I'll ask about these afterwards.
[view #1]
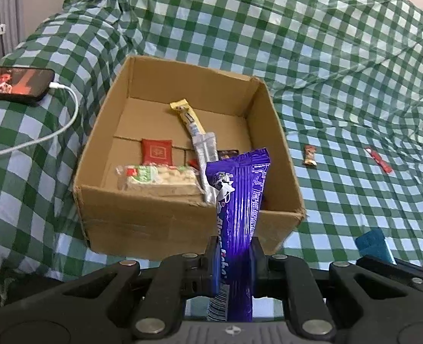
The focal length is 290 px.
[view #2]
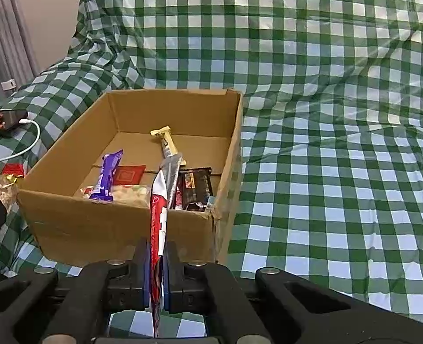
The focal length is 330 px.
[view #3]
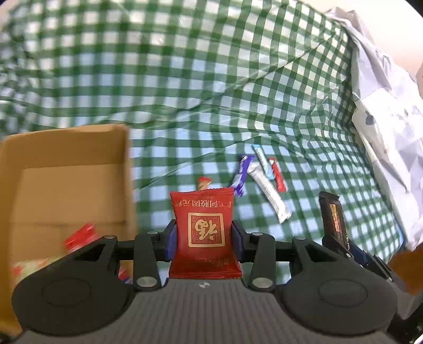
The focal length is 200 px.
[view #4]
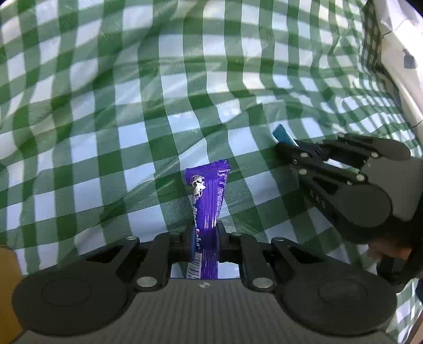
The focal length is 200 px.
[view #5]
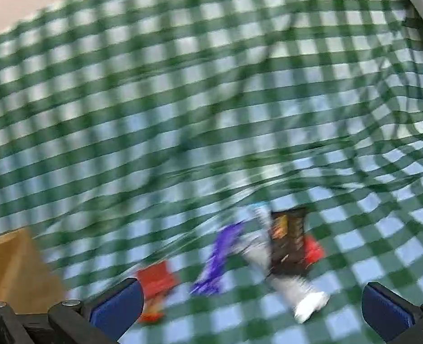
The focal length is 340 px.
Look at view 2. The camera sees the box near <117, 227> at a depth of 0.380m.
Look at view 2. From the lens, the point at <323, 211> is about 0.513m away.
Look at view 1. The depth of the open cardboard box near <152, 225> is 0.324m.
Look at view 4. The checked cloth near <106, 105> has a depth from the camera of 0.201m.
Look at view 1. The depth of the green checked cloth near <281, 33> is 0.697m.
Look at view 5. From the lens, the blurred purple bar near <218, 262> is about 0.415m away.
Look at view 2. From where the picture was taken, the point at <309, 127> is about 0.720m away.
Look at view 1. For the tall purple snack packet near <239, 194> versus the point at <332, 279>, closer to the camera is the point at <332, 279>.
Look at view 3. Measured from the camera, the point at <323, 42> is 0.473m away.
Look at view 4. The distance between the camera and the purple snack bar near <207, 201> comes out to 0.141m.
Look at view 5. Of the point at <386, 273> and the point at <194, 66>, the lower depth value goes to the point at <386, 273>.
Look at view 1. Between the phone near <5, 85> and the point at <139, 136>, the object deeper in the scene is the point at <139, 136>.
